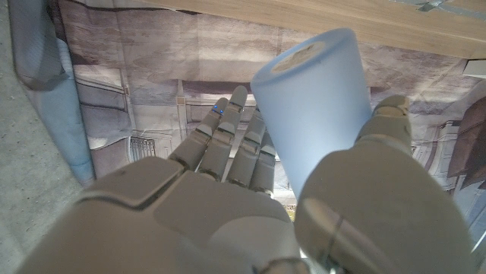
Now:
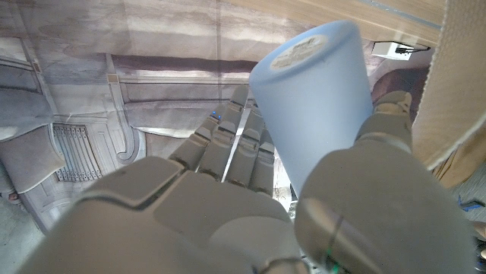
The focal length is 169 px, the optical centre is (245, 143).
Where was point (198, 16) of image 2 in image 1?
[260, 43]
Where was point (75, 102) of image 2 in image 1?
[149, 120]
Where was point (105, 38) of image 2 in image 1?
[179, 66]
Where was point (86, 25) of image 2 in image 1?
[167, 56]
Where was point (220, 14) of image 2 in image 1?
[281, 41]
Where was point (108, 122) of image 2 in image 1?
[172, 139]
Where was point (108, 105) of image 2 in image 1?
[174, 124]
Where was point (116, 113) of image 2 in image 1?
[179, 131]
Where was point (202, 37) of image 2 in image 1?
[262, 63]
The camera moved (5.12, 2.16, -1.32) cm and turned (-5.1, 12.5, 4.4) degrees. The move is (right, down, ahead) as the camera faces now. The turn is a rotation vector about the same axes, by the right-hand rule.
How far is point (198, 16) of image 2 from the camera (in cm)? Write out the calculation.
Match in image 1: (260, 43)
Lens distortion: small, but non-square pixels can throw off triangulation
Depth by eye ≈ 48.8 cm
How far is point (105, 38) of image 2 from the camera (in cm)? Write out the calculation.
Match in image 1: (179, 66)
Lens distortion: small, but non-square pixels can throw off triangulation
Depth by eye ≈ 44.6 cm
